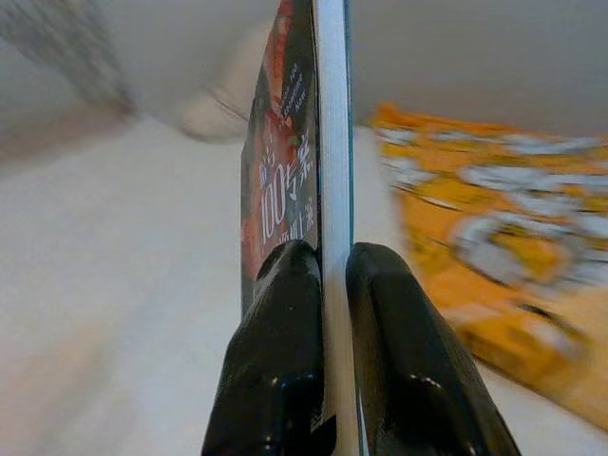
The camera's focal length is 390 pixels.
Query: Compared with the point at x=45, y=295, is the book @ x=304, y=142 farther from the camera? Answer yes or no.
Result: no
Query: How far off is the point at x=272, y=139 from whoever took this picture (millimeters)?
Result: 166
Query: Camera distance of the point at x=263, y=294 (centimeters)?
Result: 7.8
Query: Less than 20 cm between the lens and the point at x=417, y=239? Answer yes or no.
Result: no
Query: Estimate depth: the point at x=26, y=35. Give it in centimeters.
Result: 89.3
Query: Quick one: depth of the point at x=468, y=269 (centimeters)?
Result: 44.8
